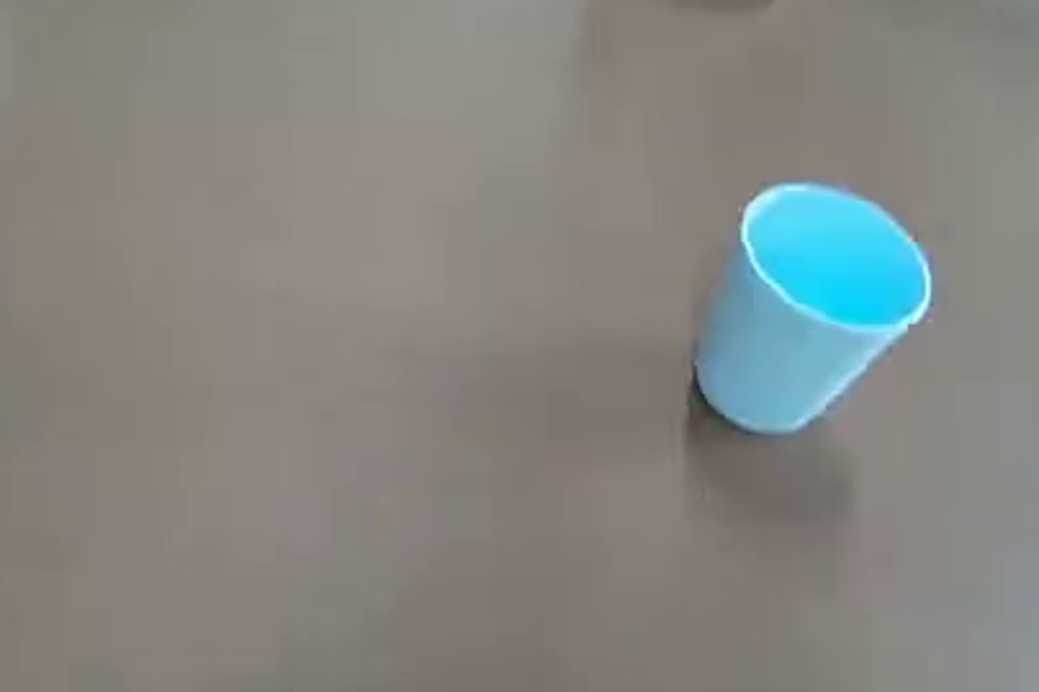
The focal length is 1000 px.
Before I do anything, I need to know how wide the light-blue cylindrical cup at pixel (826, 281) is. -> It's about 7.0 cm across.
